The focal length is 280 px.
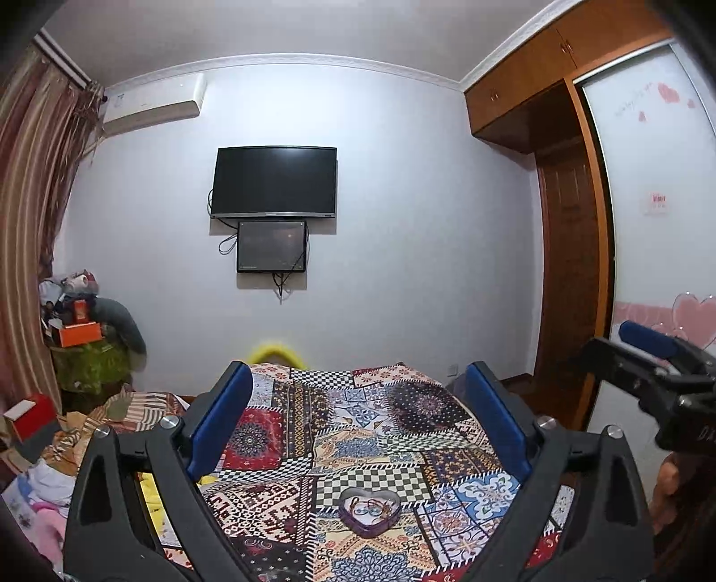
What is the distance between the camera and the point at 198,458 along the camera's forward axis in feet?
0.21

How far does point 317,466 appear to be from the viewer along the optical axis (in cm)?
50.4

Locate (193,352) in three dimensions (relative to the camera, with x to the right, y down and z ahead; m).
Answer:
(-1.011, 0.389, 1.432)

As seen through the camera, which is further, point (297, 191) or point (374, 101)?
point (374, 101)

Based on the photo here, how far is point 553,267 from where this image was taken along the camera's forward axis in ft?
5.79

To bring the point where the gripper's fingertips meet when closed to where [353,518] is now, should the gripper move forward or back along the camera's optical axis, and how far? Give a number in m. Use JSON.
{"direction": "forward", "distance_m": 0.168}

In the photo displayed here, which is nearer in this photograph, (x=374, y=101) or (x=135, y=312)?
(x=135, y=312)

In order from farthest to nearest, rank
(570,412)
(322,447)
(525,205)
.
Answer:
1. (525,205)
2. (570,412)
3. (322,447)

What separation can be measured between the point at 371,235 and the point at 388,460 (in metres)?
1.34

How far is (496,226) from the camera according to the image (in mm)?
1845

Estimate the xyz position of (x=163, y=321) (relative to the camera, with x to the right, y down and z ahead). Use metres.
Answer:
(-1.202, 0.203, 1.369)

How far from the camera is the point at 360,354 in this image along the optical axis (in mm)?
1679

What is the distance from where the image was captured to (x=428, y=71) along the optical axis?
5.226ft

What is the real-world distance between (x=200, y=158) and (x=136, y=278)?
851mm

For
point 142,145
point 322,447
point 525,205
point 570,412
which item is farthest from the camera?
point 525,205

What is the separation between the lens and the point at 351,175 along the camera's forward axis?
1585 mm

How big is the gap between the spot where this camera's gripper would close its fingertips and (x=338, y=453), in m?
0.56

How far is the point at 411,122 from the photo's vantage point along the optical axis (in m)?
1.65

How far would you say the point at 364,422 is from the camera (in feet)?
2.47

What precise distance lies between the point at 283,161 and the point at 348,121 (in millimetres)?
526

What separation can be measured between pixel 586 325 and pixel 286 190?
7.088 ft

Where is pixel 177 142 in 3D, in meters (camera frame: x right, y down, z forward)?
(-1.178, -0.950, 1.307)

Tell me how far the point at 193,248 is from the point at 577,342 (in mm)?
2641

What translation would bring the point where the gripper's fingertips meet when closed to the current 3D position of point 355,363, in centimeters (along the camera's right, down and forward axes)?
(-2.3, 43.5, 154.6)

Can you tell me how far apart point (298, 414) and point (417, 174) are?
5.145ft

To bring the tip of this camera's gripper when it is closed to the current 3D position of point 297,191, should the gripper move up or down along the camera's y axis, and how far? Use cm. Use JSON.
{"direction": "up", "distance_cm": 58.0}

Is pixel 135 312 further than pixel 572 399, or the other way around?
pixel 572 399
